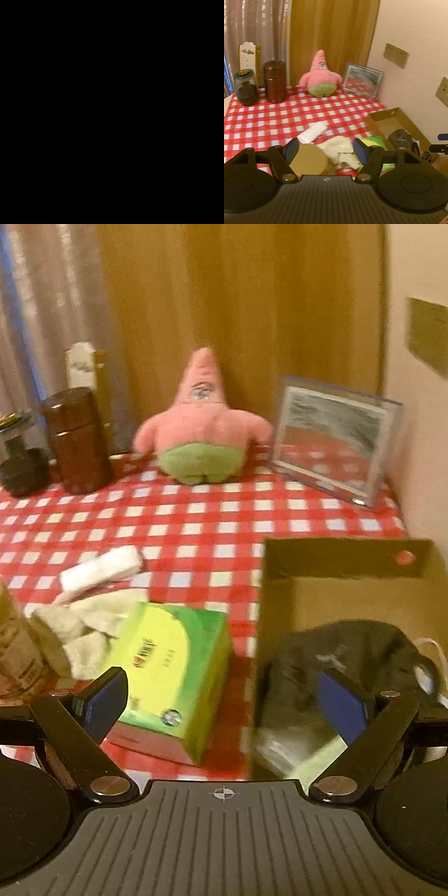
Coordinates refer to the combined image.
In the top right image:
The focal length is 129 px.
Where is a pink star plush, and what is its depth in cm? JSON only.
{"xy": [320, 76], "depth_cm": 62.4}
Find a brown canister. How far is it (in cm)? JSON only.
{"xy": [275, 82], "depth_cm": 55.2}
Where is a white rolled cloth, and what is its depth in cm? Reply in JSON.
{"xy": [313, 132], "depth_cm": 48.7}
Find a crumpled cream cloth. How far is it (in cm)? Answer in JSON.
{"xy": [340, 152], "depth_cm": 37.7}
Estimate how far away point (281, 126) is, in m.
0.512
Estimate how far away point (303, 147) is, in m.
0.300
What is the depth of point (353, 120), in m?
0.586
